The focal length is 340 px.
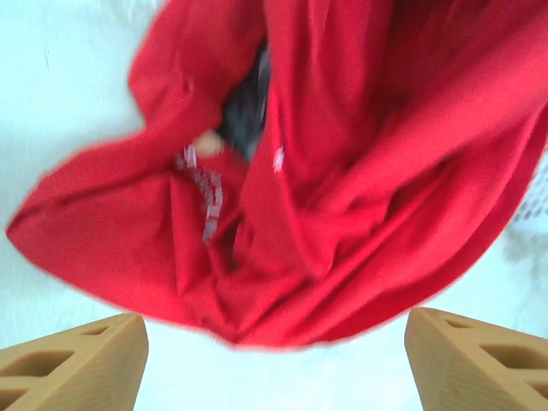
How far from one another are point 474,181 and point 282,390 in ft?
0.62

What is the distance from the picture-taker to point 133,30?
0.910ft

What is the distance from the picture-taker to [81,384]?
0.213 feet

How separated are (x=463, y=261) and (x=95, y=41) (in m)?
0.29

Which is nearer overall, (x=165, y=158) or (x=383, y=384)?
(x=165, y=158)

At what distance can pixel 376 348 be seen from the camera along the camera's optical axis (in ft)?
0.93

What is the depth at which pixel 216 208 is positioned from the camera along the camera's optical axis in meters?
0.22

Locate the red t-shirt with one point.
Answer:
(342, 171)

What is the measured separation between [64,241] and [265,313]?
124 millimetres

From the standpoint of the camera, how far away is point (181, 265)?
0.20 m

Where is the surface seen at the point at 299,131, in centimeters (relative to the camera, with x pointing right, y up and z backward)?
(1.3, 3.2, -14.7)

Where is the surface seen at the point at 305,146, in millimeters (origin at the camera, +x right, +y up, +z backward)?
(15, 25, -148)

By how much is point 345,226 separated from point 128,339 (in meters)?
0.10

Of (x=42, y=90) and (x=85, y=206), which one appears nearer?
(x=85, y=206)

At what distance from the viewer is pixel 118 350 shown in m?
0.08

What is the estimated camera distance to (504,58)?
10.8cm

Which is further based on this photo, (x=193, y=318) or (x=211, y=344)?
(x=211, y=344)

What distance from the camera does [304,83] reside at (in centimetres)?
14.1
